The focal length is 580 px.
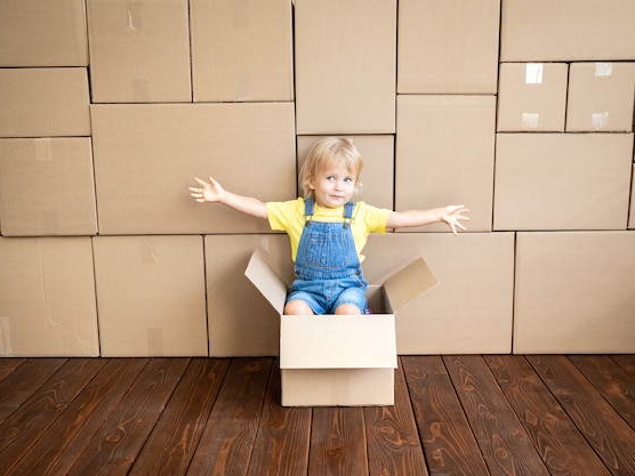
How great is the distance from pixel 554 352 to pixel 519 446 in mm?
675

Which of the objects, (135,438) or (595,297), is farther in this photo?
(595,297)

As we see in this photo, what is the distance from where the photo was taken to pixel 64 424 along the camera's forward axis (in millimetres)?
1643

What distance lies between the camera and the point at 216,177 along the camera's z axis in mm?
1972

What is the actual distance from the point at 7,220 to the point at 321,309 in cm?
113

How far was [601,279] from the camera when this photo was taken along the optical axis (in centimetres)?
202

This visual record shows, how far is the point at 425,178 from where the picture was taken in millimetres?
1965

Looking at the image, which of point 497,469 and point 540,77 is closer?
point 497,469

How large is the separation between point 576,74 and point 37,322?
2.05 meters

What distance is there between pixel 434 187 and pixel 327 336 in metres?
0.67

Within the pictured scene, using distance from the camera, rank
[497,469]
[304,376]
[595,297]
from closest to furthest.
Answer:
[497,469] < [304,376] < [595,297]

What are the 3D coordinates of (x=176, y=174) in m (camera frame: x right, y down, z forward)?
(-0.48, -0.22, 1.98)

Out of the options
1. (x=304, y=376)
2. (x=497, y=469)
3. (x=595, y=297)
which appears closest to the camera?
(x=497, y=469)

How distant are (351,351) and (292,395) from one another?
9.4 inches

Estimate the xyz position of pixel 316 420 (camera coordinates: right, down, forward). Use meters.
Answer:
(0.00, 0.52, 1.64)

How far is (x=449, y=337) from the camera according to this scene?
2064 mm

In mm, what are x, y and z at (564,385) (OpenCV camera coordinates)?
(787, 469, 1838)

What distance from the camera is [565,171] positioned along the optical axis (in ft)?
6.43

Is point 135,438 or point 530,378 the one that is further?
point 530,378

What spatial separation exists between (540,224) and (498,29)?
2.19 feet

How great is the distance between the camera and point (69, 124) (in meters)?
1.96

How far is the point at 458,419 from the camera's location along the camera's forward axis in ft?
5.36

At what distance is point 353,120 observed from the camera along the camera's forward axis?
1.93 metres
